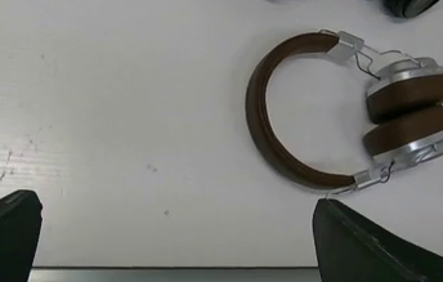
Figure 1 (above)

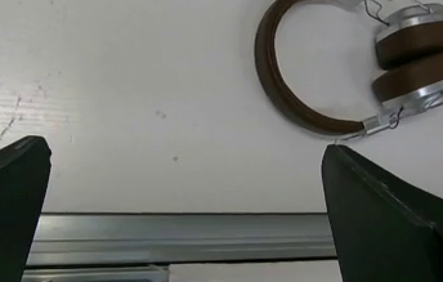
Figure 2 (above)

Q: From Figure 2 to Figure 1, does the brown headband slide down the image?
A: Yes.
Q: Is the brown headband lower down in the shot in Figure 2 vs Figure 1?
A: No.
